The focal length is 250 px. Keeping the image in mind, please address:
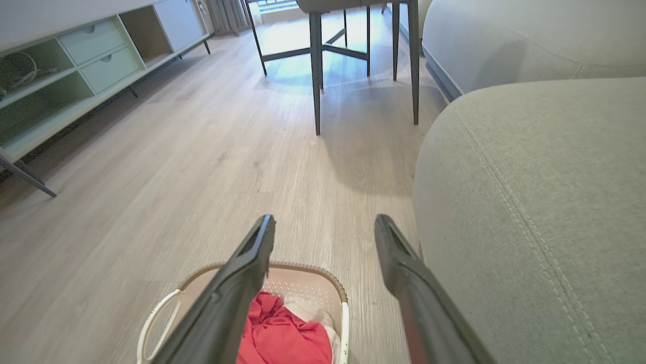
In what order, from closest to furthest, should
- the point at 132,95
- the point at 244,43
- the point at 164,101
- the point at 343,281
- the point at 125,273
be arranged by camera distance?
1. the point at 343,281
2. the point at 125,273
3. the point at 164,101
4. the point at 132,95
5. the point at 244,43

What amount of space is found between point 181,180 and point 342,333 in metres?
0.838

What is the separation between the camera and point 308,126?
3.489 feet

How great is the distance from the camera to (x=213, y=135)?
1.137 meters

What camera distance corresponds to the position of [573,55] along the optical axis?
1.440 ft

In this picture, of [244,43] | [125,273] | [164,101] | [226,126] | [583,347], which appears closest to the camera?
[583,347]

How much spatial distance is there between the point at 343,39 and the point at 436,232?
5.850 feet

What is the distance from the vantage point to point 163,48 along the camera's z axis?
1.801 m

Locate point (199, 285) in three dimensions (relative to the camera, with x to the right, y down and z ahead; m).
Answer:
(-0.212, 0.189, 0.425)

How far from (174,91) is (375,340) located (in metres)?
1.931

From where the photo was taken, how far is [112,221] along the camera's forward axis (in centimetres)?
81.1

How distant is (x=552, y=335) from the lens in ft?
0.538

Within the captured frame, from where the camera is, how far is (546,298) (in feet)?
0.580

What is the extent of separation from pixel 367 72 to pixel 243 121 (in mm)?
742

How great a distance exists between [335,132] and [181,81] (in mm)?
1524

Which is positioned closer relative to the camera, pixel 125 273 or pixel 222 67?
pixel 125 273

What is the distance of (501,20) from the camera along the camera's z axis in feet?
2.189

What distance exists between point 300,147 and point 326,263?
49.9cm

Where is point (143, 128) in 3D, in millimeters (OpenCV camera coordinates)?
(-982, -274, 1340)

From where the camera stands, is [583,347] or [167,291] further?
[167,291]

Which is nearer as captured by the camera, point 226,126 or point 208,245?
point 208,245

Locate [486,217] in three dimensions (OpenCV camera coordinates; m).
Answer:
(0.173, 0.041, 0.250)

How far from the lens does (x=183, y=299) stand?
0.415 meters
